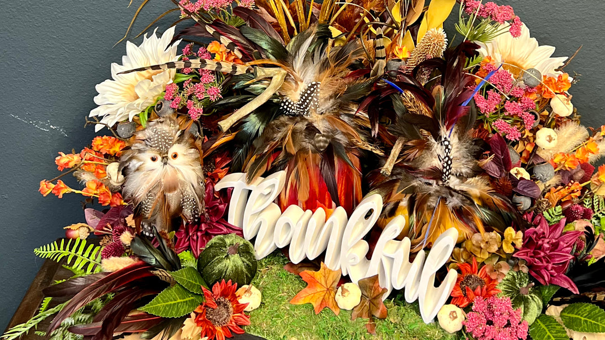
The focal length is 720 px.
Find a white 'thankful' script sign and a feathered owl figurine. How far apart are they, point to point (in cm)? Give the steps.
White 'thankful' script sign: at (341, 240), depth ≈ 87.0 cm
Feathered owl figurine: at (163, 175), depth ≈ 87.2 cm
Gap across the image ≈ 22.9 cm
Depth gap = 87.2 - 87.0 = 0.2 cm
Straight-line distance = sqrt(gap across the image^2 + depth gap^2) = sqrt(22.9^2 + 0.2^2) = 22.9 cm
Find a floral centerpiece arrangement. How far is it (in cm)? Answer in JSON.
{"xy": [348, 182], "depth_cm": 91.5}
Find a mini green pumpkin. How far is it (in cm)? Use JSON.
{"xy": [227, 260], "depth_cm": 88.1}
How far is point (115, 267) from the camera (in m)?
0.89
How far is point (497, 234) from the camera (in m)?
0.87
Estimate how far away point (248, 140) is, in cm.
89.6
